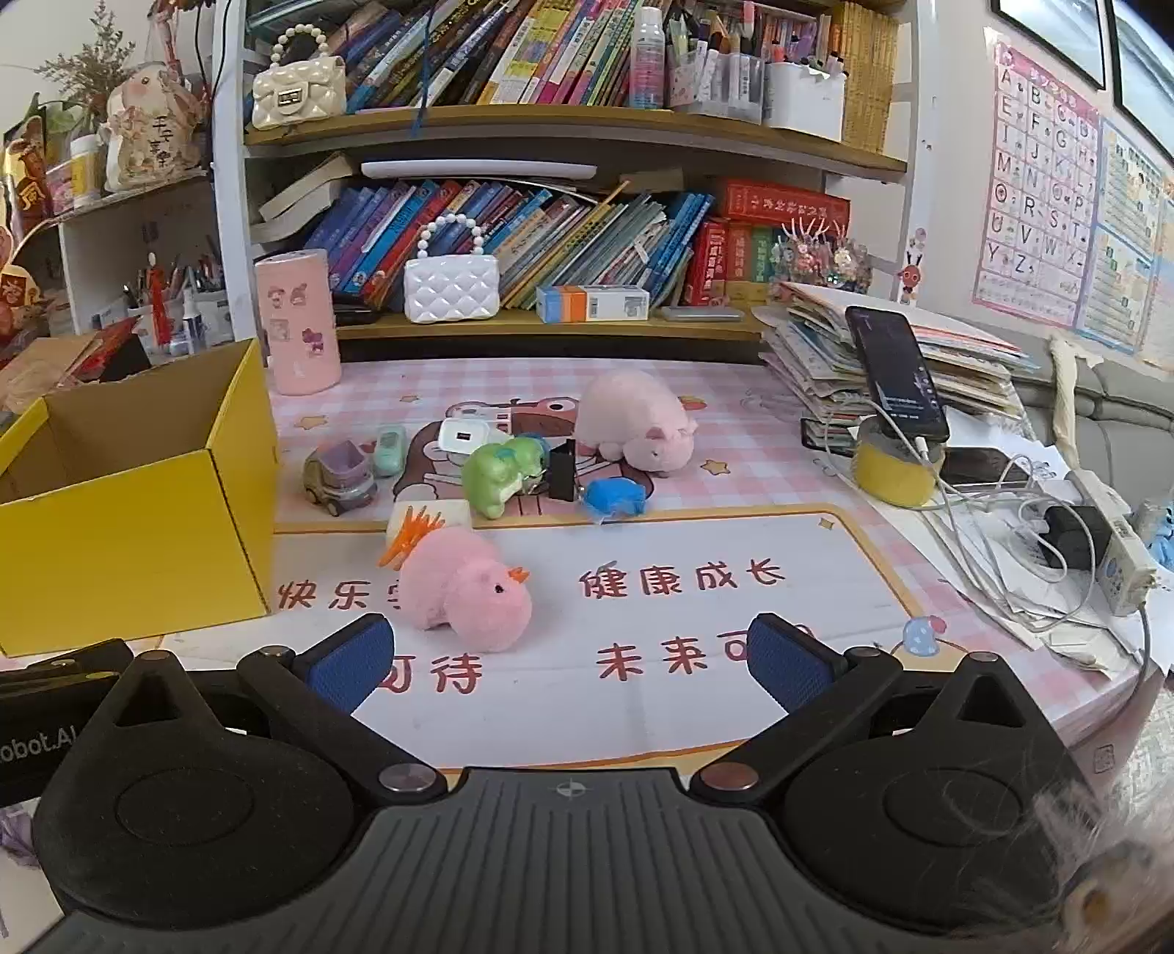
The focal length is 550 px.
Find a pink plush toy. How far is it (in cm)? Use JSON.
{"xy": [629, 415], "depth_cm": 42.9}
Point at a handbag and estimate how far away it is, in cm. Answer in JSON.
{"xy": [303, 91], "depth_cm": 48.3}
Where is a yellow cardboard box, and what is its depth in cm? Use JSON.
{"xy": [136, 488], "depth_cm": 22.4}
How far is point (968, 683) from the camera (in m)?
0.07
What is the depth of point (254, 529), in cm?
30.9
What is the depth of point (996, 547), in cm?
35.7
